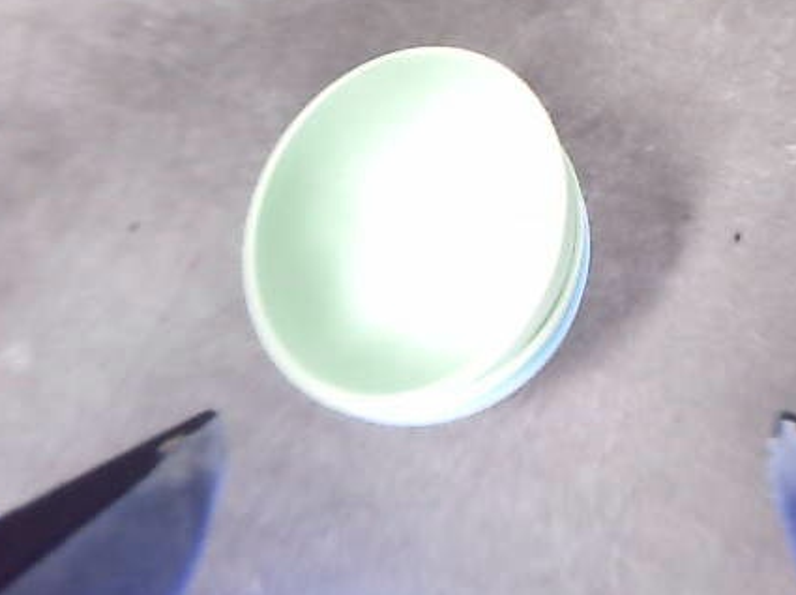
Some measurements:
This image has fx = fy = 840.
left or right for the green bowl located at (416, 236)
left
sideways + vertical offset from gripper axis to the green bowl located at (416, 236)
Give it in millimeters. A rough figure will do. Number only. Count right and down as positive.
(-36, 47)
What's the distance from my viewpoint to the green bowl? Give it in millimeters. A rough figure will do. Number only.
367
